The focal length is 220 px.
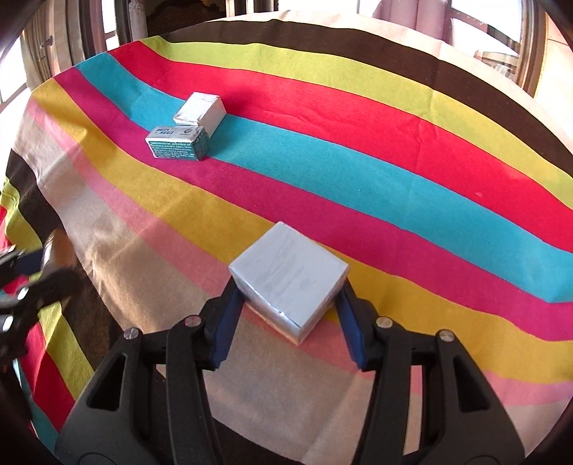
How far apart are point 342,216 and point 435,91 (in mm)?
191

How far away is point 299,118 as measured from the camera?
0.217m

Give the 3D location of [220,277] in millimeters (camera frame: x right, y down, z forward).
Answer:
(-41, 30, 125)

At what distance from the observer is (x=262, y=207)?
159 millimetres

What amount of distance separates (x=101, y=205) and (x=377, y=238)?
255 millimetres

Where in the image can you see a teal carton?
(178, 142)

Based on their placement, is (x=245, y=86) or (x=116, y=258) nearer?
(x=116, y=258)

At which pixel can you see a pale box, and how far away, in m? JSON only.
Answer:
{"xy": [289, 277], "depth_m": 0.090}

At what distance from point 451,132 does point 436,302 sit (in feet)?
0.597

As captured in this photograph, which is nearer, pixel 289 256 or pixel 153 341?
pixel 153 341

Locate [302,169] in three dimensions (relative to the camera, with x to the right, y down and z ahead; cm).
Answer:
(1.1, -4.9, 18.1)

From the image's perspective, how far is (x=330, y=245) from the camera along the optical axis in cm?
14.0

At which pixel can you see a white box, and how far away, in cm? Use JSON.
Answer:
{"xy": [200, 111], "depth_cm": 19.2}

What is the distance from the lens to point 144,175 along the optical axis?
18.6 centimetres

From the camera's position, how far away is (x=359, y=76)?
7.35 inches

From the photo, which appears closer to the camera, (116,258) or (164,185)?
(116,258)

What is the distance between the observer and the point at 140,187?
17.6 centimetres

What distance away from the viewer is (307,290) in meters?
0.085

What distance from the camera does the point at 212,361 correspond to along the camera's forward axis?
0.205ft

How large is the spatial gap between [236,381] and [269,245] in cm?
7.2
